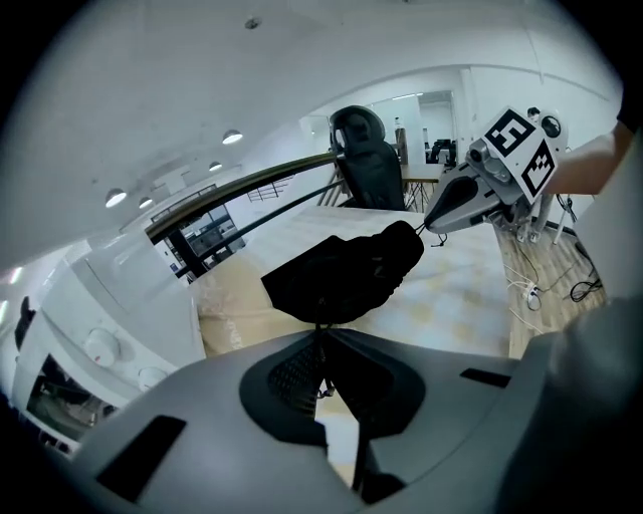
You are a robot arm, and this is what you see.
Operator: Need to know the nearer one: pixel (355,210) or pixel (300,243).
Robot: pixel (300,243)
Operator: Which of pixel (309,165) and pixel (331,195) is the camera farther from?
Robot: pixel (331,195)
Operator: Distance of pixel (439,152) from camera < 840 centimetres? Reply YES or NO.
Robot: YES
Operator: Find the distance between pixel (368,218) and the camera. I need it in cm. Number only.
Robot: 51.9
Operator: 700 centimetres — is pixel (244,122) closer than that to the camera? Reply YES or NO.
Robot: YES
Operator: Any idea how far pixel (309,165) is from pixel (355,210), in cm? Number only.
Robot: 49.8
